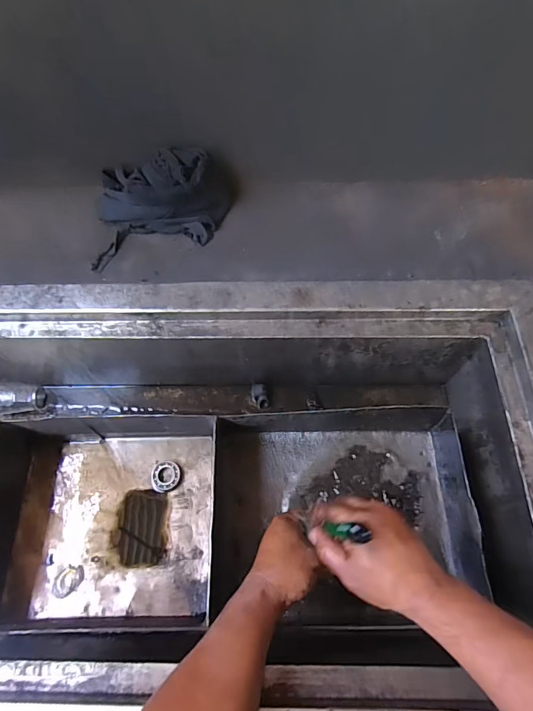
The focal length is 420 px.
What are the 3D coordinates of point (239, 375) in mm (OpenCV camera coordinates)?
(-46, 34, 713)

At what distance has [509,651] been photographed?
334 mm

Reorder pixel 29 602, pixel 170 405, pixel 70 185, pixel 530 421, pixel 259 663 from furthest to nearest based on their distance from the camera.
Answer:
pixel 170 405, pixel 70 185, pixel 29 602, pixel 530 421, pixel 259 663

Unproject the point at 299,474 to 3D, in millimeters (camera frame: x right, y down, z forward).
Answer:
(53, 191, 670)

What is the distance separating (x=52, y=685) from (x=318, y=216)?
672 mm

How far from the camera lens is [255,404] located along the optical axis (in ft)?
2.399

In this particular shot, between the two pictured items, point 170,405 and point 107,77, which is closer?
point 107,77

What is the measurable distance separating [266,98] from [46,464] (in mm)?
681

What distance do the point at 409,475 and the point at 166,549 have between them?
397 mm

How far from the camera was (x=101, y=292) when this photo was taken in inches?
23.77

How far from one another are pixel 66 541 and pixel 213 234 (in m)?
0.523

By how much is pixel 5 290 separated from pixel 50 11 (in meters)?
0.354

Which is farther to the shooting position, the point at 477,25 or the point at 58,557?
the point at 58,557

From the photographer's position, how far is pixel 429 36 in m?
0.574

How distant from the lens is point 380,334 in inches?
23.39

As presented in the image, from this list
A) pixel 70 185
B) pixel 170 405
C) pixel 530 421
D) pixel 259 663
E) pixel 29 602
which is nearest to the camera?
pixel 259 663

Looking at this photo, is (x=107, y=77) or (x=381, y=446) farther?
(x=381, y=446)

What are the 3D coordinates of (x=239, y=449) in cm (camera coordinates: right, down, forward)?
(-4.4, 15.3, 67.7)

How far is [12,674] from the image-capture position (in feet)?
1.421

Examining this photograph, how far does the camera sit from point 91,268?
24.31 inches

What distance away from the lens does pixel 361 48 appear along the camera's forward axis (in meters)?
0.600

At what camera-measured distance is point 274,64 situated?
2.012ft

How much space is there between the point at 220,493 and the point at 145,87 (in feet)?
1.981
